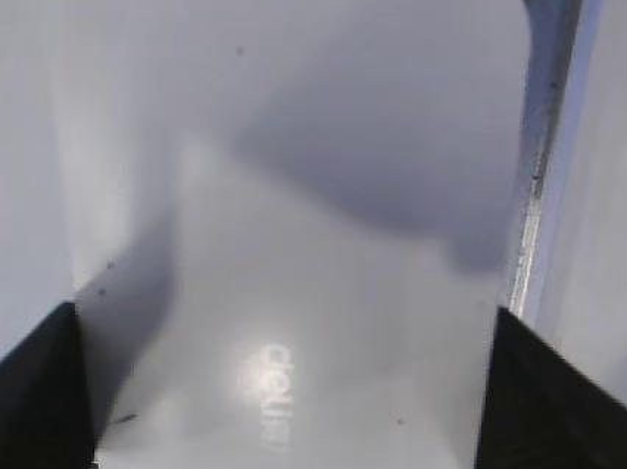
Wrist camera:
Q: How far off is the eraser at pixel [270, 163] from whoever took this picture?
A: 9.4 cm
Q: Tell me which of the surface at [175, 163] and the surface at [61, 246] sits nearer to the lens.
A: the surface at [175, 163]
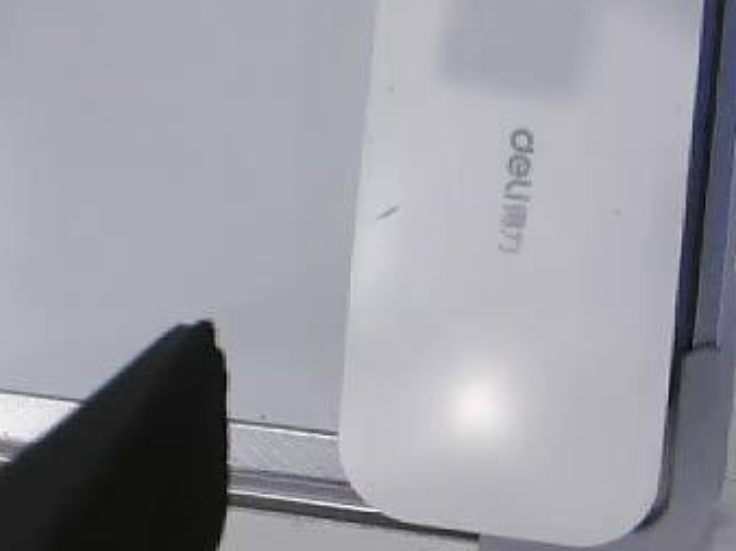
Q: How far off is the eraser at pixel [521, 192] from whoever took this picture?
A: 20.6 cm
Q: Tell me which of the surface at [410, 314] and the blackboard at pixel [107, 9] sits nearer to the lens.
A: the surface at [410, 314]
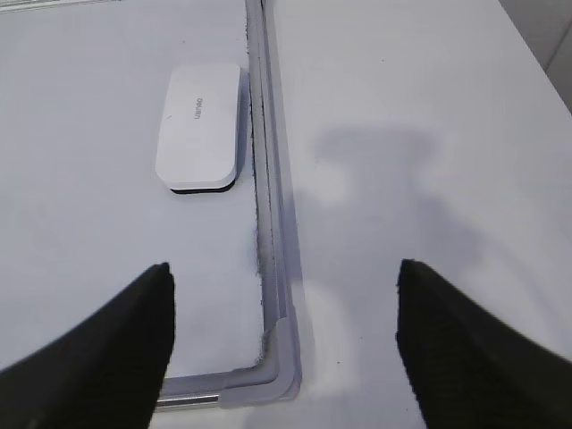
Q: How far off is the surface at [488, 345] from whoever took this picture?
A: 7.8 cm
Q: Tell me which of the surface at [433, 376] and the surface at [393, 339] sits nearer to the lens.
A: the surface at [433, 376]
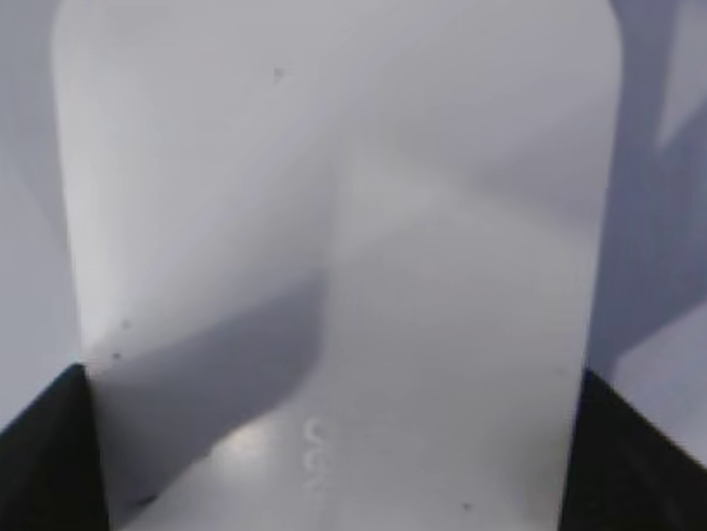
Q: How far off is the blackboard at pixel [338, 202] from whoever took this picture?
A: 9.5 cm
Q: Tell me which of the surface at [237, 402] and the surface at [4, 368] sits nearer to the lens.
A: the surface at [237, 402]
